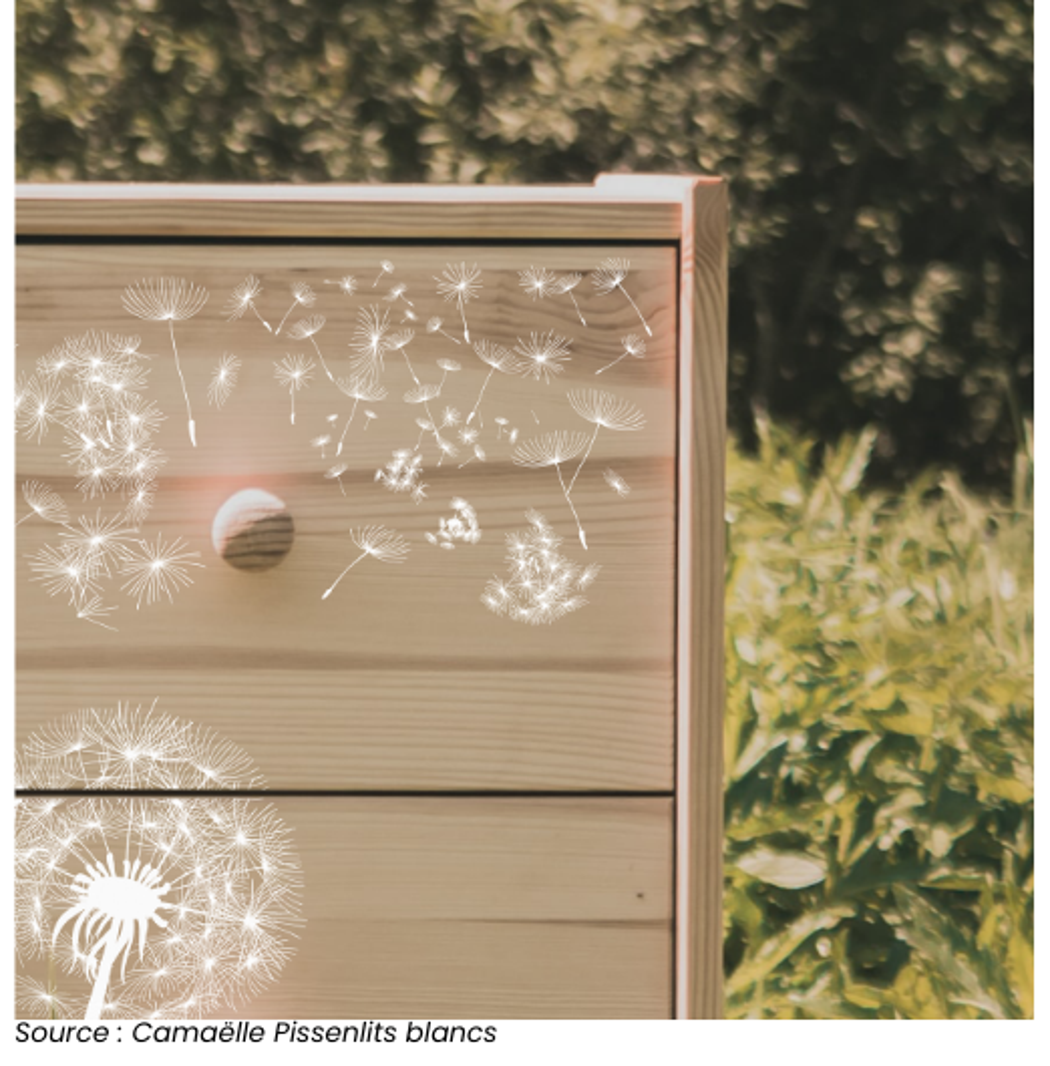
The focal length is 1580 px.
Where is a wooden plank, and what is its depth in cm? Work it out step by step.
Position in the image: (696, 594)
Endpoints: (696, 184), (703, 1016)
Apparent size = sqrt((703 - 696)^2 + (1016 - 184)^2) = 832 px
Physical size ≈ 30.8 cm
Distance = focal length * physical size / apparent size = 1580 * 30.8 / 832 = 58.5 cm
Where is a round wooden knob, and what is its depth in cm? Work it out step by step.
Position in the image: (252, 529)
Endpoints: (212, 534), (294, 525)
Apparent size = sqrt((294 - 212)^2 + (534 - 525)^2) = 82 px
Physical size ≈ 3.0 cm
Distance = focal length * physical size / apparent size = 1580 * 3.0 / 82 = 57.8 cm
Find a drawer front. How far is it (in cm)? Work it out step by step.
Position in the image: (385, 618)
Endpoints: (23, 437), (674, 600)
Apparent size = sqrt((674 - 23)^2 + (600 - 437)^2) = 671 px
Physical size ≈ 25.0 cm
Distance = focal length * physical size / apparent size = 1580 * 25.0 / 671 = 58.9 cm
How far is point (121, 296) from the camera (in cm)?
58.2
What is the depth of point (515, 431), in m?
0.584
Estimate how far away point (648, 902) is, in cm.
59.8
